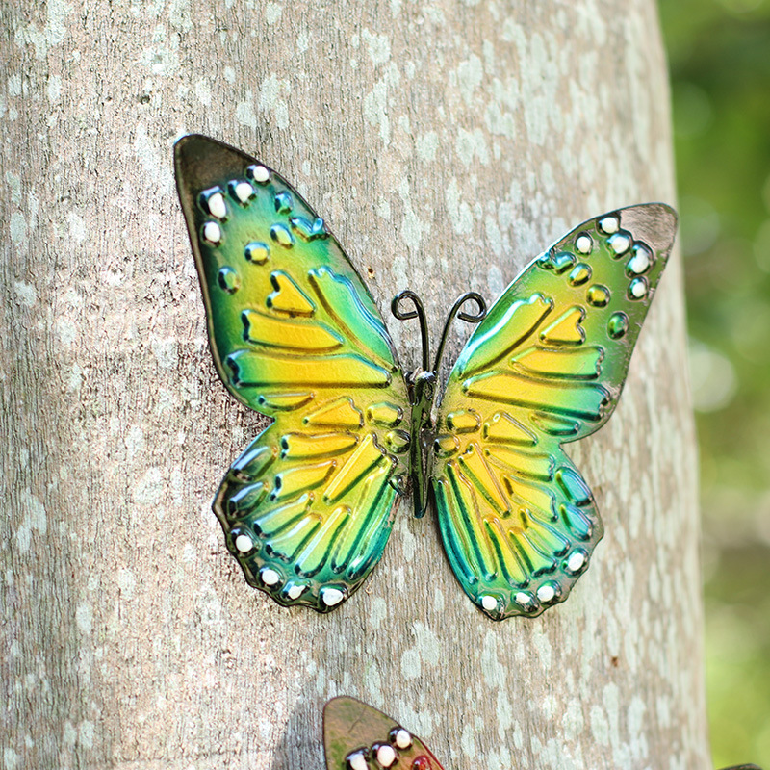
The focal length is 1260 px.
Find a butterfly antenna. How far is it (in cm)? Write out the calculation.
Pixel: (414, 315)
Endpoints: (401, 292), (429, 371)
Size in pixels = sqrt((429 - 401)**2 + (371 - 292)**2) = 84 px
True size ~ 3.8 cm
Depth = focal length * true size / size in pixels = 1260 * 3.8 / 84 = 57.0 cm
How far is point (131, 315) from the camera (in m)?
0.563
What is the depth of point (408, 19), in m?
0.628
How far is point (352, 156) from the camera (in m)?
0.603
